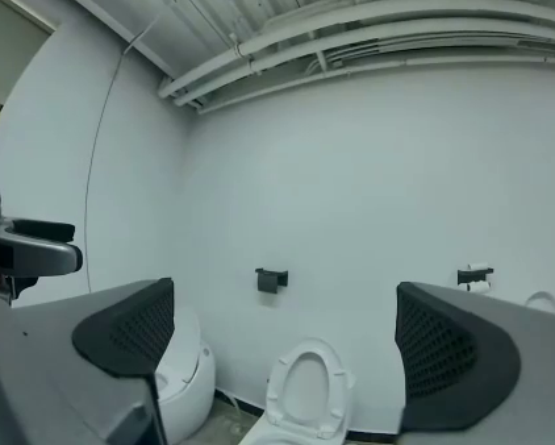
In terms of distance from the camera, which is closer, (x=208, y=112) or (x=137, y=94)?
(x=137, y=94)

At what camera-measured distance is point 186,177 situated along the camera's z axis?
1771mm

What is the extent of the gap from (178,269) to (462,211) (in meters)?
2.054

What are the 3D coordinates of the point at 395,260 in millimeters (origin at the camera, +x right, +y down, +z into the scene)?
(619, 214, 968)

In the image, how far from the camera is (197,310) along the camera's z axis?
1.478m

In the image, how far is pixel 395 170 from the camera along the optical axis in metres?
1.012

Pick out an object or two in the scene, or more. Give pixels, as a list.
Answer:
- seat (304, 392)

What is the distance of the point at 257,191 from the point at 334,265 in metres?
0.721

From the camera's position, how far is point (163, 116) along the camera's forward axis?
154.7 centimetres

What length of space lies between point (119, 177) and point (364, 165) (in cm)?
177.3

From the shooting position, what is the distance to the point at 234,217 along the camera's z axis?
1445 millimetres

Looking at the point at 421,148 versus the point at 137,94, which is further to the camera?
the point at 137,94

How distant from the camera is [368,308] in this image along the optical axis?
98.9cm

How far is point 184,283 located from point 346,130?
170.9 centimetres

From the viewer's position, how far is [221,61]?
43.60 inches

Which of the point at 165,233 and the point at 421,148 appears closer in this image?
the point at 421,148

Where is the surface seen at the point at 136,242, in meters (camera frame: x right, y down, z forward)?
(-1.150, 0.199, 1.441)

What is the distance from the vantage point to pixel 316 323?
3.605ft
